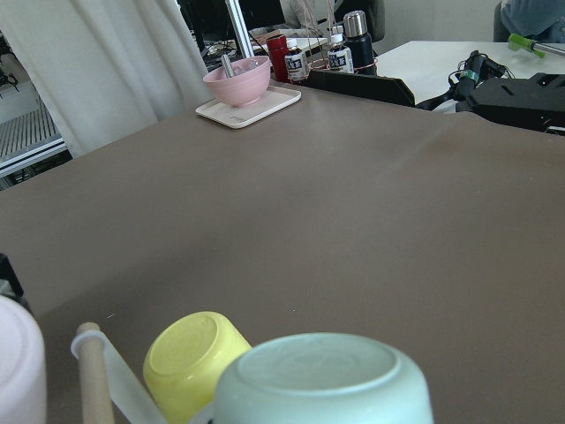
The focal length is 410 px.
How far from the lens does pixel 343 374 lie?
117 mm

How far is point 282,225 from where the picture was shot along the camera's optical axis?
0.609 m

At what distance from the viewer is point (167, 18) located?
1.727 m

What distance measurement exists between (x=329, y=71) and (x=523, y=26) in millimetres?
643

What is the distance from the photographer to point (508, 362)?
0.342 m

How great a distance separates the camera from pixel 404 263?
18.58 inches

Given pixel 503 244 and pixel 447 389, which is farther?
pixel 503 244

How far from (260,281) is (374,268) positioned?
14.3cm

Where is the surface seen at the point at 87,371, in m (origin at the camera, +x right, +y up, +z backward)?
(-0.100, -0.082, -0.208)

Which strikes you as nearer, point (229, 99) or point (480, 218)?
point (480, 218)

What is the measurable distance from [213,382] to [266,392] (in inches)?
4.57

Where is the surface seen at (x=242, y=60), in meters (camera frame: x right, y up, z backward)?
(-0.125, 0.453, -1.232)

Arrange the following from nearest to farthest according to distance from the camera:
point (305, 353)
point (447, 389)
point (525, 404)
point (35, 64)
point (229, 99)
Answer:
point (305, 353)
point (525, 404)
point (447, 389)
point (229, 99)
point (35, 64)

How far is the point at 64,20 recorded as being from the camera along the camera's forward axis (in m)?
1.583

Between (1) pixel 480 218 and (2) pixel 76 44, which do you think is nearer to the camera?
(1) pixel 480 218

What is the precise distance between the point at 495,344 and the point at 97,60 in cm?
178.1

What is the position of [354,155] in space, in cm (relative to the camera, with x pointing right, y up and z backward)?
(12.7, 10.0, -73.3)

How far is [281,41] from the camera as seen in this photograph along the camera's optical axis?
1252mm

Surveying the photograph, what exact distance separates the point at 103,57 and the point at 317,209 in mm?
1472

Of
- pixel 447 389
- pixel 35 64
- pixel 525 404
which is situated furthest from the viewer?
pixel 35 64

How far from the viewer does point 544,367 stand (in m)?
0.331

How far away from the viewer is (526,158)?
578mm

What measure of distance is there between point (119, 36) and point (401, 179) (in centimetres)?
151.9
